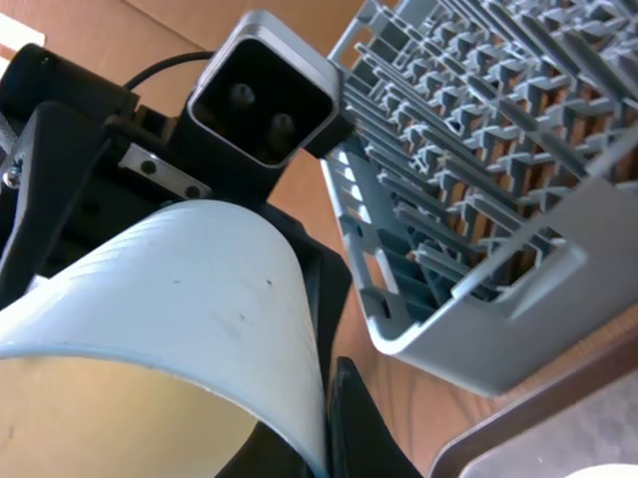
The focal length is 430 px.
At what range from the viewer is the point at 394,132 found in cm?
55.3

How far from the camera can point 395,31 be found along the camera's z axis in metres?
0.60

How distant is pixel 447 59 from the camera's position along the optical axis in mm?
495

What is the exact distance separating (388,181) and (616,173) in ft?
0.62

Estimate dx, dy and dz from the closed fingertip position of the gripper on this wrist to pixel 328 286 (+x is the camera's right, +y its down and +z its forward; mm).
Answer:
(5, -15, 88)

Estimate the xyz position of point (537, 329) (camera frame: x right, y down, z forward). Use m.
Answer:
(0.136, 0.056, 0.268)

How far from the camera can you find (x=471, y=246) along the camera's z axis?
0.36 metres

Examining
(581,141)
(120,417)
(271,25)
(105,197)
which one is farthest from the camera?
(581,141)

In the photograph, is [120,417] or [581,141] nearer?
[120,417]

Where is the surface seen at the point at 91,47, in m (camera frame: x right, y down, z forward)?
(-0.396, -0.334, 0.739)

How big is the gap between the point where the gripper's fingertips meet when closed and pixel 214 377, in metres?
0.04

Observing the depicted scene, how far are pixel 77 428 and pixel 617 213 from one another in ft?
0.81

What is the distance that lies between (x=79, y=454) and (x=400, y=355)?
20.8 cm

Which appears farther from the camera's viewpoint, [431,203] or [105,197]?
[431,203]

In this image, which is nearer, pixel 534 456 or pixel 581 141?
pixel 534 456

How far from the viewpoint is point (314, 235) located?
25.95 inches

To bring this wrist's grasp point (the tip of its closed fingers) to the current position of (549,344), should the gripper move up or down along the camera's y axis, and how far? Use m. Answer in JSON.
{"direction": "down", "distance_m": 0.034}

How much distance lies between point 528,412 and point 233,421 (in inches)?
9.44

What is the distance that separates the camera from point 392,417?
385 mm

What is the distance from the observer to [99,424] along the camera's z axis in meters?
0.10

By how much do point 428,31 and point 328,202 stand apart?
0.27 m

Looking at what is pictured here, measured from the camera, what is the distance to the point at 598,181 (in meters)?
0.21

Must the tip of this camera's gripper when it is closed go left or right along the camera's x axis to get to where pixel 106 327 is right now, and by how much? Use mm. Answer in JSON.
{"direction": "left", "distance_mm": 29}

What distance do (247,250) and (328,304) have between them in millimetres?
76

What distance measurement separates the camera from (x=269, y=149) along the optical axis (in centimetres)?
17.2

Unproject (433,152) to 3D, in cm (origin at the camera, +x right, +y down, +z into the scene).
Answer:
(12.2, -9.2, 45.7)

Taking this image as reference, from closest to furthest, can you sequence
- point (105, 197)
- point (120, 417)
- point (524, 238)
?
point (120, 417) → point (105, 197) → point (524, 238)
